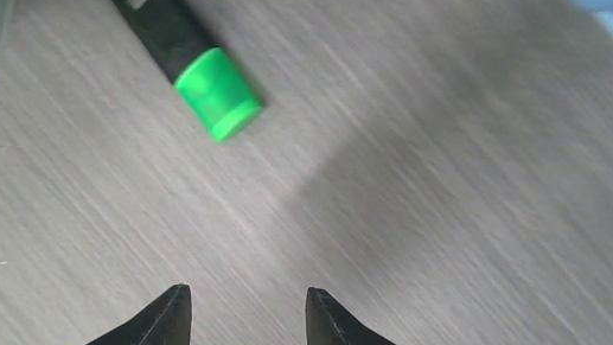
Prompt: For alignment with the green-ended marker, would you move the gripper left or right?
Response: Left.

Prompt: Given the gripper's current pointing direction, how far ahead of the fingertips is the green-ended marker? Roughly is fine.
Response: 0.10 m.

